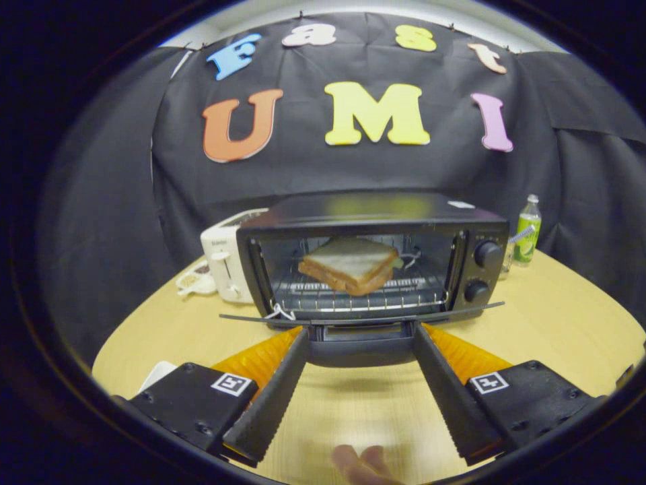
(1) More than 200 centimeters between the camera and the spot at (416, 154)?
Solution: No.
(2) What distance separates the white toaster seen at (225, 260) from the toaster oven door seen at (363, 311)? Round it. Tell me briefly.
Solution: About 24 centimeters, straight-line.
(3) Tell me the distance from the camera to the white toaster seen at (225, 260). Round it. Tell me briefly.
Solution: It's roughly 34 centimeters from the lens.
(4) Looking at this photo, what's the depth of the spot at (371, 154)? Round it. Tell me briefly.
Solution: About 63 centimeters from the camera.
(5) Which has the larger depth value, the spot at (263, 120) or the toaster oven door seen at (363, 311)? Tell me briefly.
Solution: Probably the spot at (263, 120).
